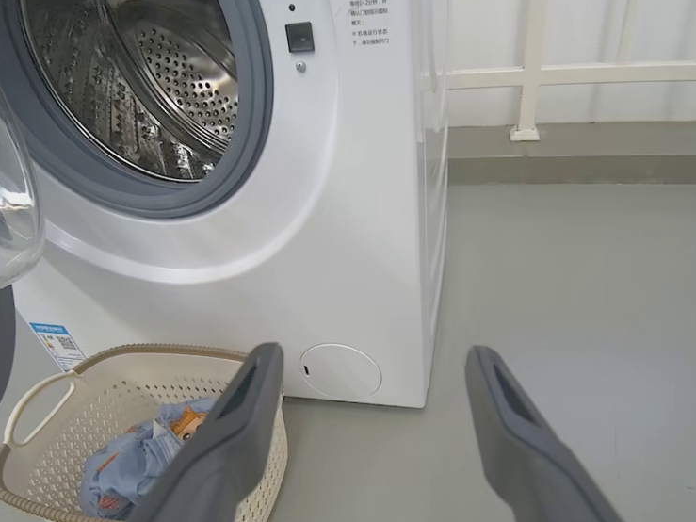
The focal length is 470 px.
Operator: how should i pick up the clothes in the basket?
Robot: come in from above, pinch a loose fold of the fabric and lift it slowly so it doesn't snag on the basket.
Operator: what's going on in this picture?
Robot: a gripper is reaching toward a white front-loading washing machine with its door open, next to a woven-look basket with some blue clothes in it, on a grey floor by a railing.
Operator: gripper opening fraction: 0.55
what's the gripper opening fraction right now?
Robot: the gripper opening fraction reads 0.55.
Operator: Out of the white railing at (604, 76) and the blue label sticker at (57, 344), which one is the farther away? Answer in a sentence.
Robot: Measured from the camera, the farther of the white railing at (604, 76) and the blue label sticker at (57, 344) is the white railing.
